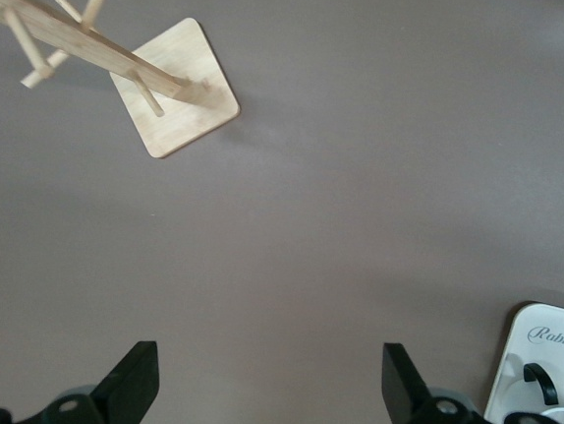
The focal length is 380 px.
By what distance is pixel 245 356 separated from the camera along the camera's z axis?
61.7 cm

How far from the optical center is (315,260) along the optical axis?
22.98 inches

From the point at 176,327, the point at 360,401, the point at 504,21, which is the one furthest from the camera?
the point at 176,327

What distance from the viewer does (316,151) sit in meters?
0.57

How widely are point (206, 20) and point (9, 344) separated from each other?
659 mm

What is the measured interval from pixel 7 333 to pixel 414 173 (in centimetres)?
75.2

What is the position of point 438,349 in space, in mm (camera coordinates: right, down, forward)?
(238, 209, 563)

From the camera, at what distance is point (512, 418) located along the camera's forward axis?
0.10 metres

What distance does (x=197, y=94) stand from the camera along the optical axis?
58.5 cm

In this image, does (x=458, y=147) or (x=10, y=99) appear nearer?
(x=458, y=147)

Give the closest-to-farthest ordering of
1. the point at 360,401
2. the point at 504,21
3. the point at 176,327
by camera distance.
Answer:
1. the point at 504,21
2. the point at 360,401
3. the point at 176,327

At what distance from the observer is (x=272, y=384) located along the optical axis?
0.61 metres

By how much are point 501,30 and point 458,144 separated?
0.527ft

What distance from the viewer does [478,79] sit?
52.3cm

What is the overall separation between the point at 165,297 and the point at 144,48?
15.53 inches

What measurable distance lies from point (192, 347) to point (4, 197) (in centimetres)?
41.5

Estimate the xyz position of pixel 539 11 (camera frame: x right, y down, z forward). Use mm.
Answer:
(347, -269, 503)

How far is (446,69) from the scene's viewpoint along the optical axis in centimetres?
52.9

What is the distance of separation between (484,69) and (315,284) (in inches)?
15.43

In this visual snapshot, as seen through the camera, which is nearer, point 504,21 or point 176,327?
point 504,21

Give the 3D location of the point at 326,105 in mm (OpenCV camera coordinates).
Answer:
(66, -156, 562)

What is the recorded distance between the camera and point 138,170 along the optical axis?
24.45 inches

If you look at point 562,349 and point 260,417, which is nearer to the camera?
point 562,349
